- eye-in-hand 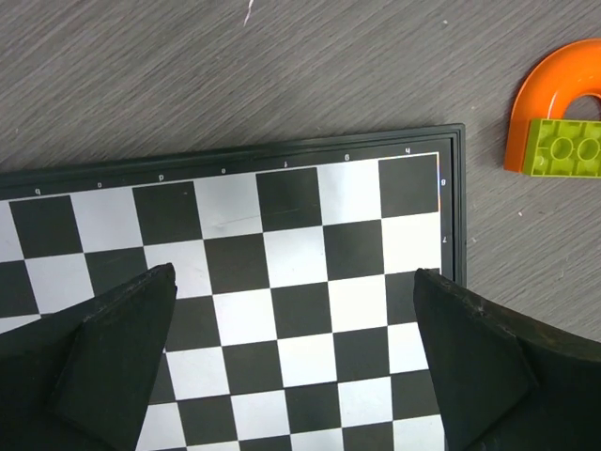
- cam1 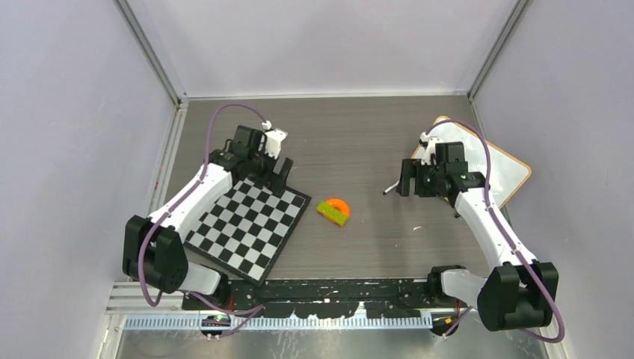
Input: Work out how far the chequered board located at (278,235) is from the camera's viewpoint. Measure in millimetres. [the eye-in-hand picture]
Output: around 242 millimeters
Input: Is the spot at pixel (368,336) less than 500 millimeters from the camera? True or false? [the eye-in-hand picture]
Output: true
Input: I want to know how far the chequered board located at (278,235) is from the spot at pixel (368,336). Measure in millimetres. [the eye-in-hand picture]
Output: around 89 millimeters
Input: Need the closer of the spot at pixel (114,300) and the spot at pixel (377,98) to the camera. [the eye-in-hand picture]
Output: the spot at pixel (114,300)
